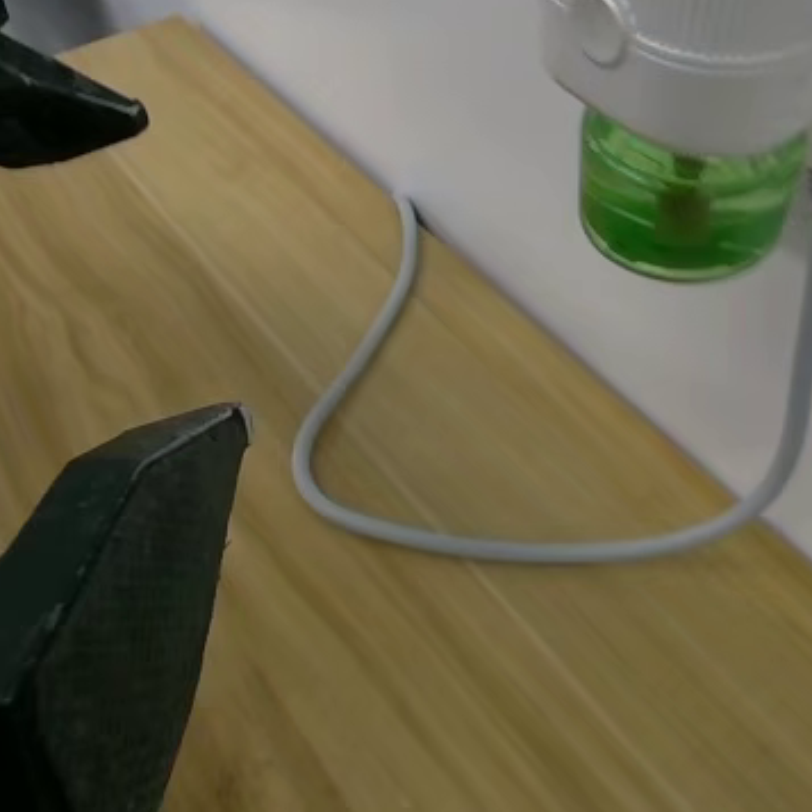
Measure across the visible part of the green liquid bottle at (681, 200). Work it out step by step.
Physical size ~ 4.1 cm
Endpoints: (584, 189), (785, 213)
Size in the image = sqrt((785 - 584)**2 + (213 - 189)**2) = 202 px
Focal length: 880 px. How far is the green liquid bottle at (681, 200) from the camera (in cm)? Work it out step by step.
Depth = focal length * physical size / size in the image = 880 * 4.1 / 202 = 17.9 cm
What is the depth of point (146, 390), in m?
0.394
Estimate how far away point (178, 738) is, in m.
0.080
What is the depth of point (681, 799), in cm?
28.2
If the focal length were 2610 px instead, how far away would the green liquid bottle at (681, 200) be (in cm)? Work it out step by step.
Depth = focal length * physical size / size in the image = 2610 * 4.1 / 202 = 53.0 cm
